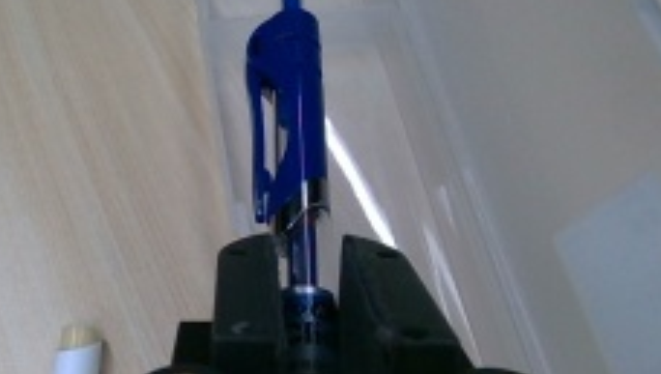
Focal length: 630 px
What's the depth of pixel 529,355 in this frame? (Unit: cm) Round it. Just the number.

20

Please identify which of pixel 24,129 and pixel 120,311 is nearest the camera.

pixel 120,311

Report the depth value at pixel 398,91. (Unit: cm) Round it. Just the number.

24

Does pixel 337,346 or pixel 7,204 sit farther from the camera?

pixel 7,204

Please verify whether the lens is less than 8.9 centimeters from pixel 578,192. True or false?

false

